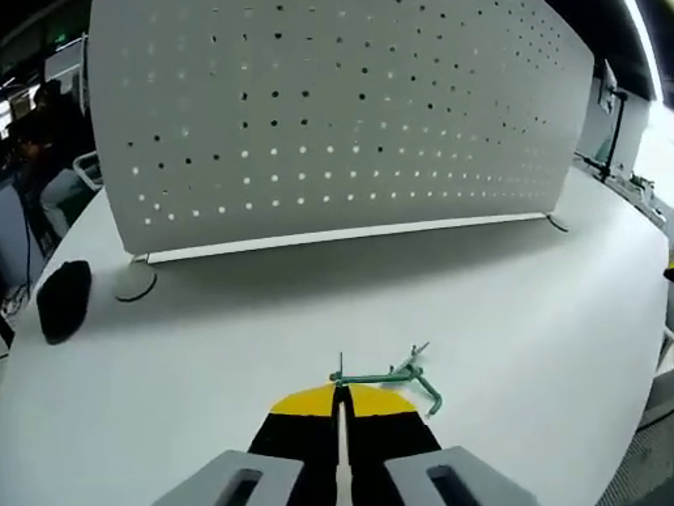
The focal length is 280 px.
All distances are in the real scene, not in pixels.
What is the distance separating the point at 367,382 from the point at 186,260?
0.695 feet

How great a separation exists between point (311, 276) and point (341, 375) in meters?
0.105

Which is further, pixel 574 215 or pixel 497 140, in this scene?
pixel 574 215

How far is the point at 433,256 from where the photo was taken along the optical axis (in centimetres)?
29.8

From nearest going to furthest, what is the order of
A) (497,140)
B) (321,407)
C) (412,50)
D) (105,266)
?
(321,407)
(412,50)
(105,266)
(497,140)

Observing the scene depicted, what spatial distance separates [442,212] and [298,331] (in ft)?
0.792

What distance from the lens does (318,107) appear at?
0.216 m

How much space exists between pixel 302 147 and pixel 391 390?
8.28 inches

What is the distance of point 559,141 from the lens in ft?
1.102

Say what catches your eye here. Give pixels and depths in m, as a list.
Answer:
- desk (244, 352): 0.185 m
- green hook (391, 374): 0.177 m

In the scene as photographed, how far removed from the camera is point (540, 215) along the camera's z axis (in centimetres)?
44.3

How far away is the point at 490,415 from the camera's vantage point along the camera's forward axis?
0.151 meters

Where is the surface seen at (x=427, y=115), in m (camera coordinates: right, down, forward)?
(0.094, -0.142, 0.250)

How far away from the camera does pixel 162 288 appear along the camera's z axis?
22.3 cm

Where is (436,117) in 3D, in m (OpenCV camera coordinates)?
(0.105, -0.143, 0.253)

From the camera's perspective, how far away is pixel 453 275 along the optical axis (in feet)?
0.900

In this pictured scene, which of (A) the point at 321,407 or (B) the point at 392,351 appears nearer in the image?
(A) the point at 321,407

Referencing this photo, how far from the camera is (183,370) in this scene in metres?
0.164
